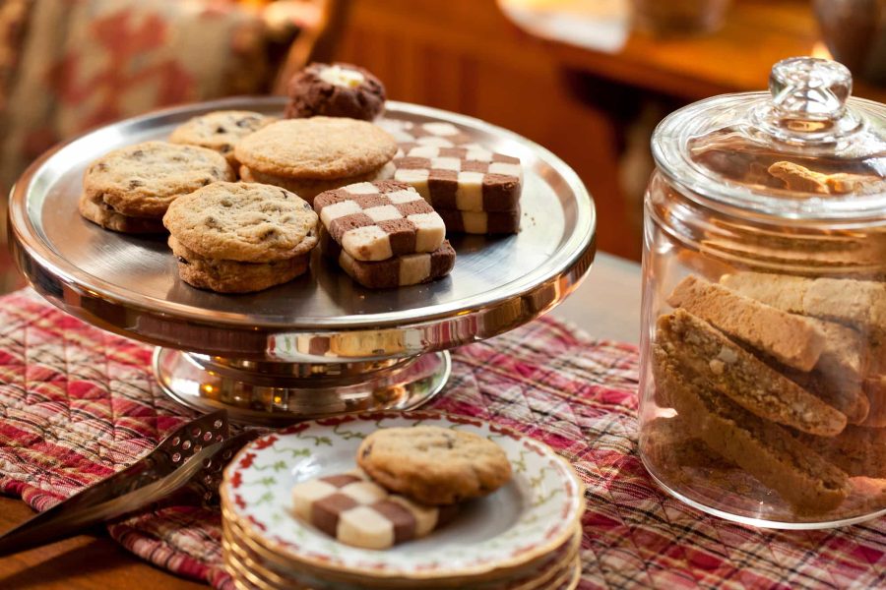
> What depth would a depth sensor at the camera report for the biscotti slice seen at [747, 436]? [centimeters] No need to be exact.
83 centimetres.
> Which is bigger in real life, the checkerboard cookie seen at [363, 510] or the white floral plate seen at [431, 556]?
The white floral plate.
> Need depth of the white floral plate seen at [431, 556] from the camera. [centimeters] No need to be exact.
75 centimetres.
> In the real world, how long is the biscotti slice seen at [747, 436]? [centimeters] No need to be exact.
11 centimetres.
> Width of the biscotti slice seen at [747, 436] greater than 4 centimetres? Write 1 for yes and 0 for no.
0
> Determine the physical width of the chocolate chip cookie seen at [240, 237]. [centimeters] No need to be exact.
7 centimetres.
